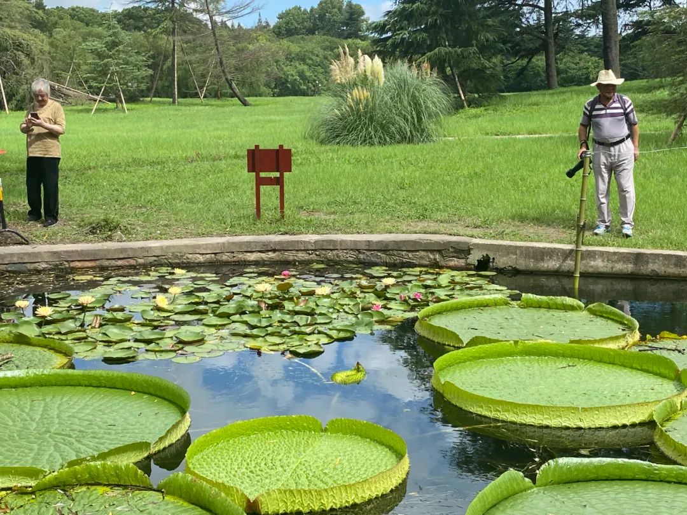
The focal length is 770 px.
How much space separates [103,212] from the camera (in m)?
8.76

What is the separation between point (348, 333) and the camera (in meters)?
4.54

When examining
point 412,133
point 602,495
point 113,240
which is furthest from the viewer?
point 412,133

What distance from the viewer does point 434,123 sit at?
51.8 feet

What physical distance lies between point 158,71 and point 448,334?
44.4 m

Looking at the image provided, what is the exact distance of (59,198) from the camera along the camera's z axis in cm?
989

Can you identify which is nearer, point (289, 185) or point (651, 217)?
point (651, 217)

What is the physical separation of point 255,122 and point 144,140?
6210 mm

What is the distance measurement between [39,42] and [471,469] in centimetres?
2432

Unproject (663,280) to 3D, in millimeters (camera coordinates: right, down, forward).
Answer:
(2472, 180, 5980)

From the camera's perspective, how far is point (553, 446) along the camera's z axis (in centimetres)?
314

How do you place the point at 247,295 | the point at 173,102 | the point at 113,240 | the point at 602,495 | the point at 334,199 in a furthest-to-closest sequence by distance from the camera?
the point at 173,102 > the point at 334,199 > the point at 113,240 > the point at 247,295 > the point at 602,495

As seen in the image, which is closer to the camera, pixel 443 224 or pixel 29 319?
pixel 29 319

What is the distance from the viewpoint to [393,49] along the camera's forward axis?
29875 mm

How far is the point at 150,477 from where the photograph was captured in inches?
115

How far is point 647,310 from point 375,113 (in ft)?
35.2

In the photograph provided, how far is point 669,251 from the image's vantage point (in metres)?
6.00

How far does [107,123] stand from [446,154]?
17166 millimetres

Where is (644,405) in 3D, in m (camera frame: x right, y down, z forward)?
(1.24, 0.61, 3.19)

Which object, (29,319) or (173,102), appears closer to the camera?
(29,319)

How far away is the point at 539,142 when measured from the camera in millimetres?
14492

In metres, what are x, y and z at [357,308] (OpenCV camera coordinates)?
(0.09, 0.33, 5.03)

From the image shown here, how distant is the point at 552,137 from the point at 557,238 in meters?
9.24
